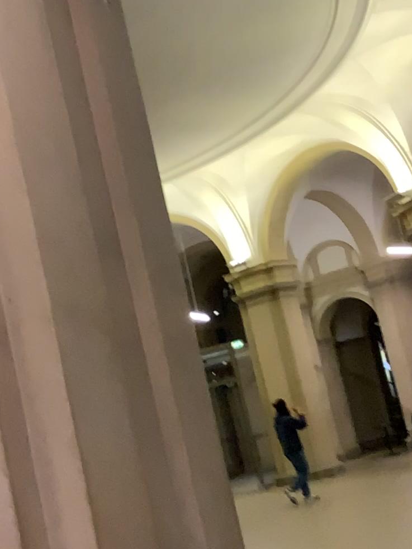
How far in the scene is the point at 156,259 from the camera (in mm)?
4382

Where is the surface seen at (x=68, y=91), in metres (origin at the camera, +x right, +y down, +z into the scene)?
(-0.59, -0.79, 3.88)

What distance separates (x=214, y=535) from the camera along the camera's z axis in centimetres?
422

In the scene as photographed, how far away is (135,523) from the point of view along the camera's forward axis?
3.33 m

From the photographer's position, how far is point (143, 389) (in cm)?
391

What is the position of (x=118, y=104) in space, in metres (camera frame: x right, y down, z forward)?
(-0.43, -0.84, 4.46)

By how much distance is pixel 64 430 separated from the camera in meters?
3.09

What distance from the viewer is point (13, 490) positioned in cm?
298

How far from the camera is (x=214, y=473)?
14.3 ft

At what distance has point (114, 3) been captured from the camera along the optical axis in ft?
15.8

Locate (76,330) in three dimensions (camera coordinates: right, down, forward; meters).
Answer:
(-0.47, 0.21, 3.27)

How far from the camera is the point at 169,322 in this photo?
4301 mm
